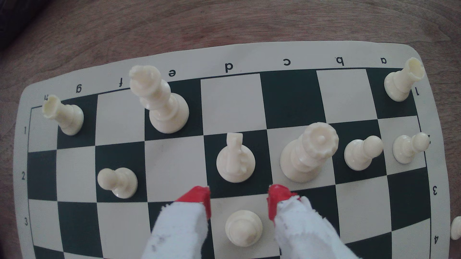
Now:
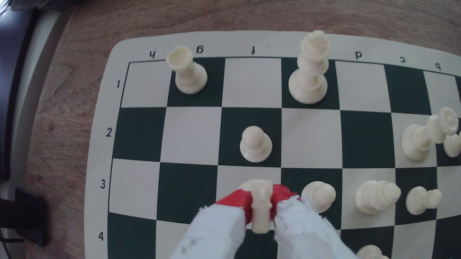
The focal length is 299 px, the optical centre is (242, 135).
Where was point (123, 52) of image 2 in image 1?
[26, 100]
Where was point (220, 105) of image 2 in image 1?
[93, 144]
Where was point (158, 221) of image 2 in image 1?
[65, 253]
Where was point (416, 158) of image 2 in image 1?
[301, 179]
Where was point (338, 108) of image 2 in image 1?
[201, 133]
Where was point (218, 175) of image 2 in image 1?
[98, 212]
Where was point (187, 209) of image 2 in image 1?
[82, 243]
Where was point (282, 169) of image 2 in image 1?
[149, 203]
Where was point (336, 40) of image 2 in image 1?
[204, 55]
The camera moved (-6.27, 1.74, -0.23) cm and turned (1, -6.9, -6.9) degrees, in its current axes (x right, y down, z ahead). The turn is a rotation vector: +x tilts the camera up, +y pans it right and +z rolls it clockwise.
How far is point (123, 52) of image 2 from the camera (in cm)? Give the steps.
Same point in image 1: (26, 100)
Lens distortion: too large to triangulate
Depth ~ 20.7 cm
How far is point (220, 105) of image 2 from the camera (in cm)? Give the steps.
Same point in image 1: (93, 144)
Lens distortion: too large to triangulate
Depth ~ 18.7 cm
